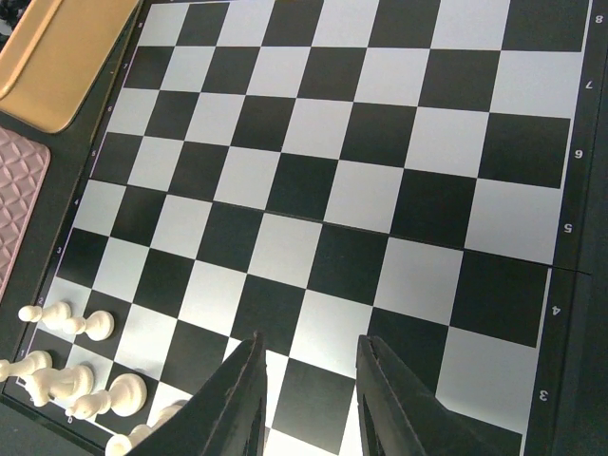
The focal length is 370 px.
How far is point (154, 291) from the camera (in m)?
0.20
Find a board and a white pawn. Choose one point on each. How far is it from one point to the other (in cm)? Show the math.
Board: pixel (317, 173), depth ≈ 18.4 cm
White pawn: pixel (125, 396), depth ≈ 17.8 cm
Gap in the image plane ≈ 14.3 cm
Depth gap = 18.4 - 17.8 = 0.6 cm
Distance = sqrt(gap in the image plane^2 + depth gap^2) = sqrt(14.3^2 + 0.6^2) = 14.3 cm
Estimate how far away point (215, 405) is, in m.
0.06
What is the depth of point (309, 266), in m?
0.17
